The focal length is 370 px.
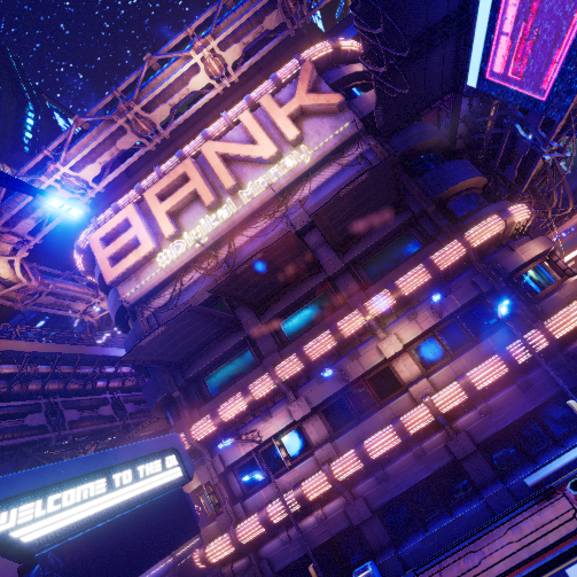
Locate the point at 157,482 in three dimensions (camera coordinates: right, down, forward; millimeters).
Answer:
(-2063, 3088, 6068)

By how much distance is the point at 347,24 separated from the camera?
60246 millimetres

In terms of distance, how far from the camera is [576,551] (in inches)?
369

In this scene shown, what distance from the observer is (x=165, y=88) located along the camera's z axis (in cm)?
1984

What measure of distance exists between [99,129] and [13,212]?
6.48 meters

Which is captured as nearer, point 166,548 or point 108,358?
point 166,548

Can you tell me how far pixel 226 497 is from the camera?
17.1 m

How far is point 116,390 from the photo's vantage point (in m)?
28.8

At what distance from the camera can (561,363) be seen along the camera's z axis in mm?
13542

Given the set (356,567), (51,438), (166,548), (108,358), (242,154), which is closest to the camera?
(166,548)

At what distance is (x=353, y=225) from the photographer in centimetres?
1669

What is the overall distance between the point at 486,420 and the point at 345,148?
1389cm

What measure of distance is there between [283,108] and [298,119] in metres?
0.93

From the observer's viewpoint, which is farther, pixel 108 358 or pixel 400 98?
pixel 108 358

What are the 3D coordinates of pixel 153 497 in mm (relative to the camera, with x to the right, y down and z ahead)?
(-2035, 3168, 5789)

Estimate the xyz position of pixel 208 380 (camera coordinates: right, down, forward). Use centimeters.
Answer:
(-413, 478, 1961)

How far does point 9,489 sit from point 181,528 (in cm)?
256

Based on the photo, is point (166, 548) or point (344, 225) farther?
point (344, 225)

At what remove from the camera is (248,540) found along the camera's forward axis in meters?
15.9

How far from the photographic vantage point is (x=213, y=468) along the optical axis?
1750cm

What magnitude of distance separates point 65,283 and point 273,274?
781 inches

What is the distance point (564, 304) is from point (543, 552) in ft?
29.4

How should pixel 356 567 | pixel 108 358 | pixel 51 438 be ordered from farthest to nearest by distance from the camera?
1. pixel 108 358
2. pixel 51 438
3. pixel 356 567
